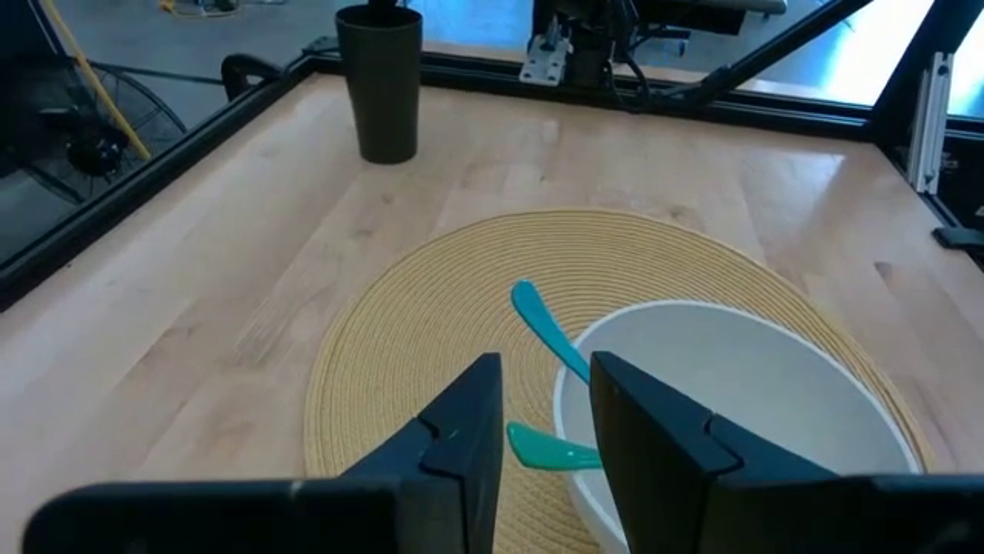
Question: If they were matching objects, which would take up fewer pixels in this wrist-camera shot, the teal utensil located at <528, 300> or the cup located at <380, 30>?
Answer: the cup

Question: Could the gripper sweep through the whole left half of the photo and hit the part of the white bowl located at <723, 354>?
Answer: no

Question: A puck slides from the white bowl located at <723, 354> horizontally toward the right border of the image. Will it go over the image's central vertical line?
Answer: no

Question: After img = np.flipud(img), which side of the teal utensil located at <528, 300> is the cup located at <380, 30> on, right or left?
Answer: left

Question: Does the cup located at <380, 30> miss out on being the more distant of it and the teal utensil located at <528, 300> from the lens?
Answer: no

